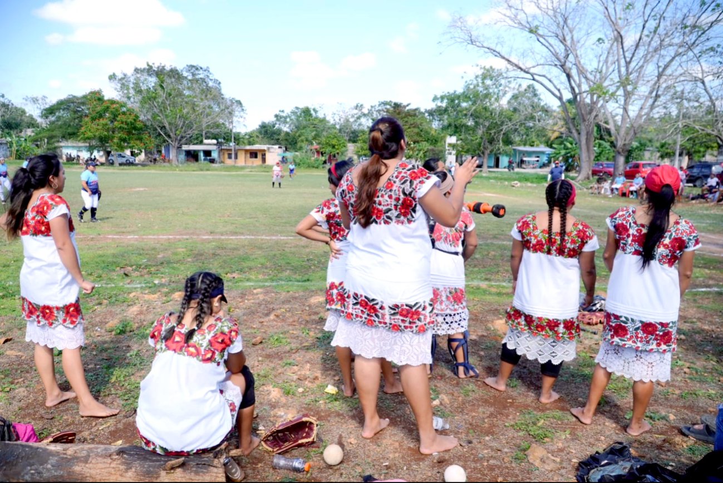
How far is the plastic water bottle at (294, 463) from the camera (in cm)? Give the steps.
Edges: (272, 461), (311, 467)
Physical span ≈ 23.5 cm
Span in the image = √((311 - 272)² + (467 - 461)²) = 39 px
Focal length ≈ 530 px
Distance from the camera = focal length · physical span / span in the image = 530 · 23.5 / 39 = 319.4 cm
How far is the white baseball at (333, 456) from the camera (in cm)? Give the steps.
Edges: (333, 443), (333, 465)
Physical span ≈ 13.4 cm
Span in the image = 465 - 443 = 22 px
Distance from the camera = focal length · physical span / span in the image = 530 · 13.4 / 22 = 322.8 cm
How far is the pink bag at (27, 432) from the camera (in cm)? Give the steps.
Edges: (12, 423), (39, 441)
Physical span ≈ 19.8 cm
Span in the image = √((39 - 12)² + (441 - 423)²) = 32 px
Distance from the camera = focal length · physical span / span in the image = 530 · 19.8 / 32 = 327.9 cm
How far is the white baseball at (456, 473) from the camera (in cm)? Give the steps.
Edges: (443, 473), (466, 473)
Physical span ≈ 12.6 cm
Span in the image = 466 - 443 = 23 px
Distance from the camera = focal length · physical span / span in the image = 530 · 12.6 / 23 = 290.3 cm
